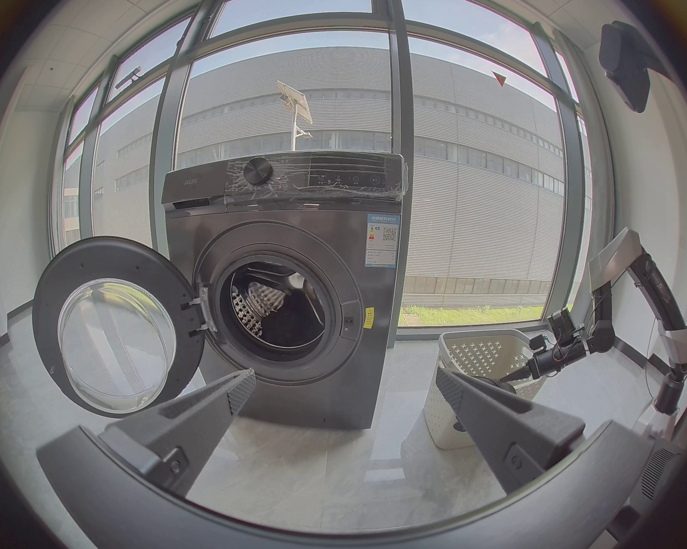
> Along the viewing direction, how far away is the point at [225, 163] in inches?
About 13.6 inches from the camera.
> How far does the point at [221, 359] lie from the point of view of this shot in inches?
Close to 19.0 inches.
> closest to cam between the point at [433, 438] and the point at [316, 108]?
The point at [433, 438], it seems.
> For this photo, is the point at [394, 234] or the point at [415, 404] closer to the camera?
Closer: the point at [394, 234]
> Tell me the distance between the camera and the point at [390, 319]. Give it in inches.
Around 17.1 inches.
